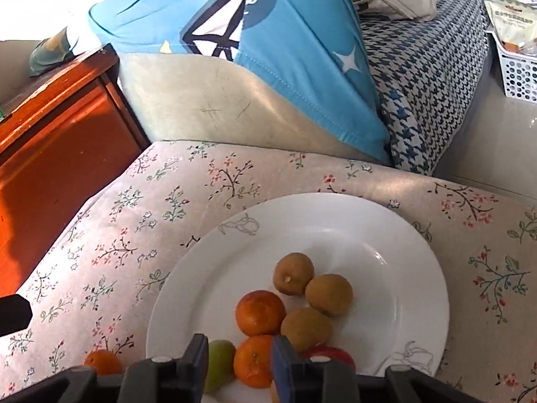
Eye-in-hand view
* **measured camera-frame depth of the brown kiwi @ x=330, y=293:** 21.6 centimetres
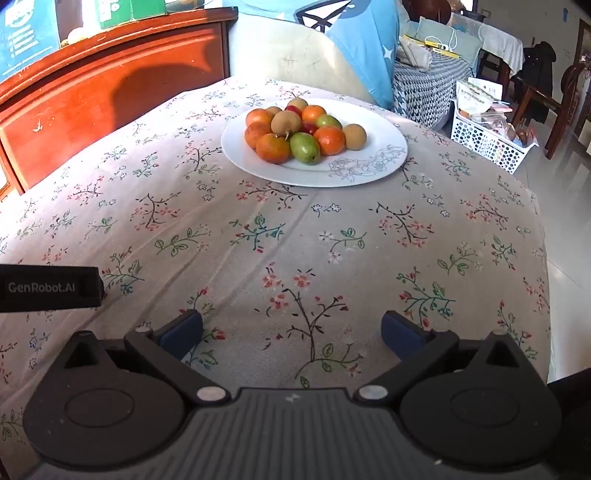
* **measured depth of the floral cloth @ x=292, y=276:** 18.0 centimetres
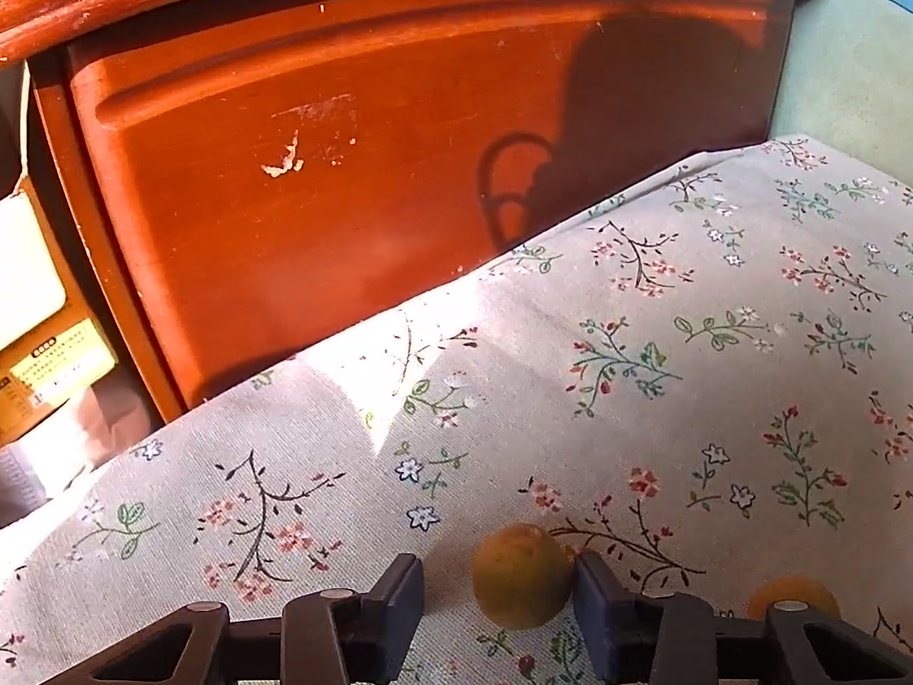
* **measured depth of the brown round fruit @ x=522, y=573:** 15.1 centimetres
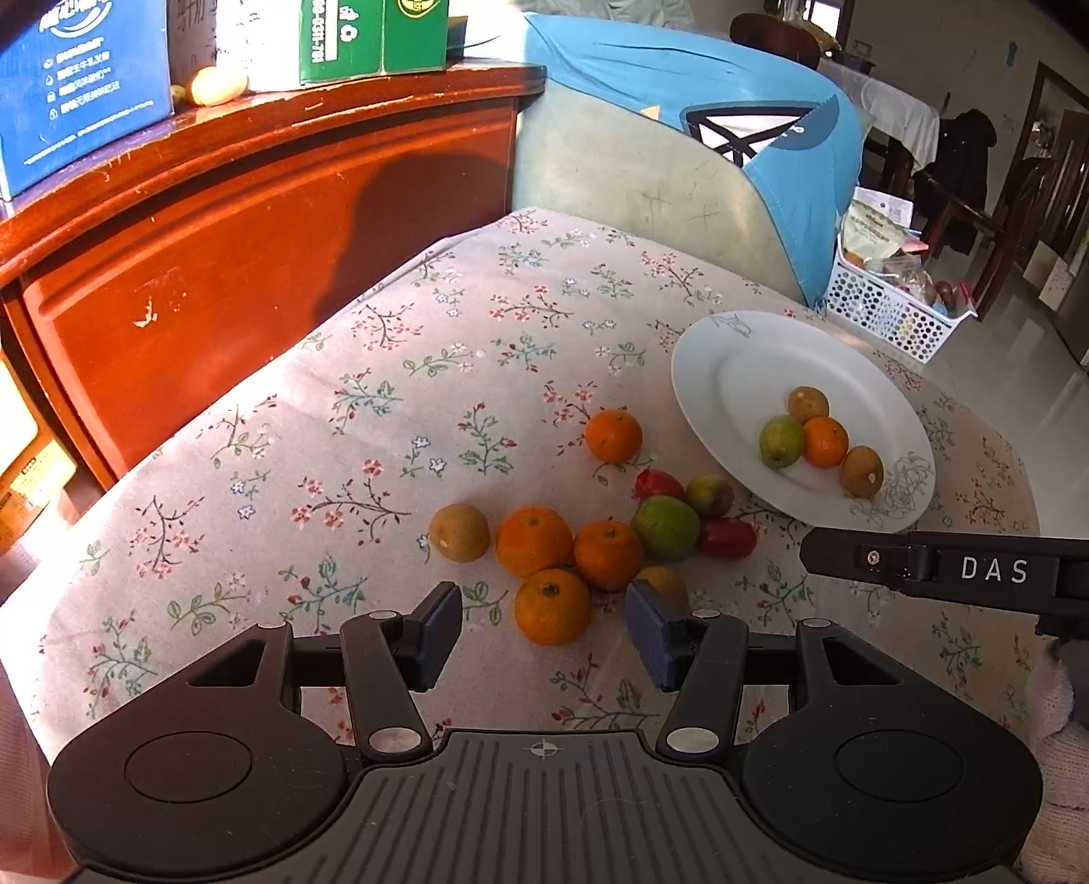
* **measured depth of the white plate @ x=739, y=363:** 33.7 centimetres
